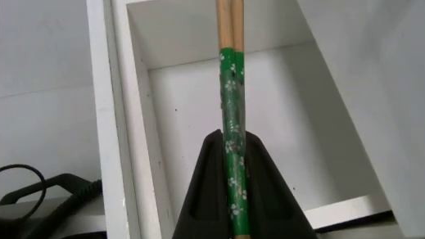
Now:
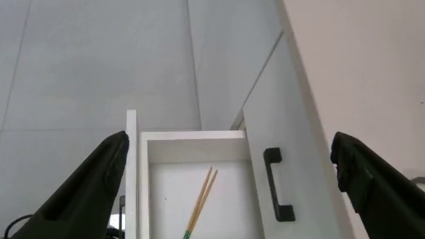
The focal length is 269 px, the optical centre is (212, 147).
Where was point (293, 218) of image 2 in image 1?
out of view
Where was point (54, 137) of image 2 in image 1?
[49, 96]
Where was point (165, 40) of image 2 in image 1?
out of view
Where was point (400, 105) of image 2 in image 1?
out of view
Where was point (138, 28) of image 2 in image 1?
out of view
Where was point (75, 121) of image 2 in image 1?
[70, 75]
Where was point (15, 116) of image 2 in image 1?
[4, 82]
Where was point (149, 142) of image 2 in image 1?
[132, 10]
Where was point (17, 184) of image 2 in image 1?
[17, 153]
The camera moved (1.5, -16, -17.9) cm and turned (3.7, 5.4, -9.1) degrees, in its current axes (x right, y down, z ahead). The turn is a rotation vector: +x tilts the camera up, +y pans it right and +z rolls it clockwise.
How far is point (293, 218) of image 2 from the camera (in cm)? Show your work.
Match in image 1: out of view, so can't triangulate
Depth by eye ≈ 33.5 cm
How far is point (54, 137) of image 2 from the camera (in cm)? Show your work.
Match in image 1: (49, 96)
Lens distortion: small
Without the rotation = (49, 96) rotated by (-3.7, -5.4, 9.1) degrees = (24, 83)
Disparity in y = 83 - 137 = -54 px
Pixels from centre = 83 - 147 = -64 px
Depth = (focal length × move down - pixels from centre × move ahead) / disparity = (269 × (-16) - (-64) × (-17.9)) / (-54) = (-4304 - 1145.6) / (-54) = -5449.6 / (-54) = 100.9 cm
